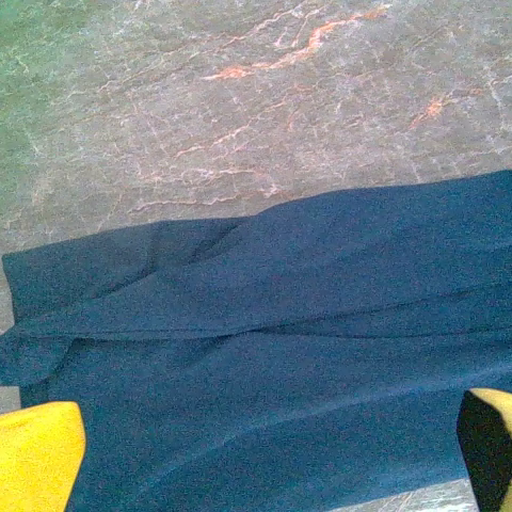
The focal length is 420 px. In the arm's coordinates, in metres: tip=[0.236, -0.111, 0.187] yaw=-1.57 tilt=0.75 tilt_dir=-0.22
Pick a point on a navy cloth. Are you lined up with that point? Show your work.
Navy cloth: at (282, 357)
Going straight down, the gripper lands at: (217, 391)
Offset right in the picture ~ 0.041 m
Offset up in the picture ~ 0.020 m
Picture right, in the arm's axes = (cos(yaw), sin(yaw)) = (cos(-1.57), sin(-1.57)) = (0.001, -1.000)
Picture up, in the arm's axes = (-sin(yaw), cos(yaw)) = (1.000, 0.001)
Move = offset right * picture right + offset up * picture up = 0.041 * (0.001, -1.000) + 0.020 * (1.000, 0.001) = (0.020, -0.041) m
New position = tip + move = (0.236, -0.111) + (0.020, -0.041) = (0.256, -0.152) m
Distance to move = sqrt(0.020**2 + (-0.041)**2) = 0.046 m
Lined up (within 0.02 m)? 0.046 >= 0.02, so no
